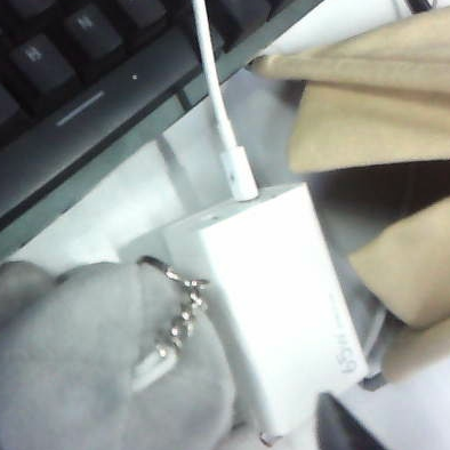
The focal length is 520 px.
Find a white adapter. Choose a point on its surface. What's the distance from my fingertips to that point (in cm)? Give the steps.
Where the fingertips would meet: pixel (114, 400), depth ≈ 9.5 cm
White adapter: pixel (278, 311), depth ≈ 15.7 cm
Ahead = object depth - fingertip depth = 15.7 - 9.5 = 6.2 cm
Right of the fingertips ≈ 4.3 cm
Down from the fingertips ≈ -0.2 cm
Total distance = sqrt(ahead^2 + right^2 + down^2) = sqrt(6.2^2 + 4.3^2 + (-0.2)^2) = 7.5 cm
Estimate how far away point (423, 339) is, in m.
0.17
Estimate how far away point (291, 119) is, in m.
0.22
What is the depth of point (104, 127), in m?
0.15
